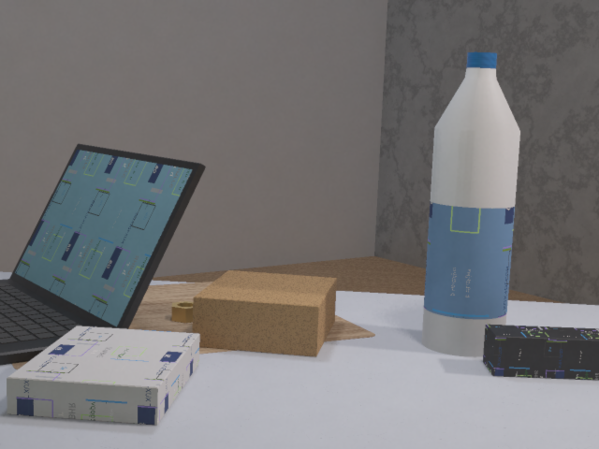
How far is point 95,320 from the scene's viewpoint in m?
0.936

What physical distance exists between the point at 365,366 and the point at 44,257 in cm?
45.2

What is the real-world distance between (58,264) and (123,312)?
0.642ft

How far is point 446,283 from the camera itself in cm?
91.6

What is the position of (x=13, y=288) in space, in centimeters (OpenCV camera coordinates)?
(-35.0, 7.8, 108.5)

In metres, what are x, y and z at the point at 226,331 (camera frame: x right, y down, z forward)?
(-0.075, 0.109, 0.904)

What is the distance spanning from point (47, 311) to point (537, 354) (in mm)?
523

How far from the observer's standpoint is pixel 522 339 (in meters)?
0.849

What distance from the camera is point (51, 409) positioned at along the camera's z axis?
0.697m

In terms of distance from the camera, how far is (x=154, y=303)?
1.093 meters

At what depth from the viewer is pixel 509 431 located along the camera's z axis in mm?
710

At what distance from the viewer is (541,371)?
33.59 inches

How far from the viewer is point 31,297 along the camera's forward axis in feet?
3.415

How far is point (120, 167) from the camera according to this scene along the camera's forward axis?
1.051 meters

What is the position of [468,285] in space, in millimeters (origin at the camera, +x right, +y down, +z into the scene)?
(172, 63, 907)

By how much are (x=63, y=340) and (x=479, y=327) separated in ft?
1.359
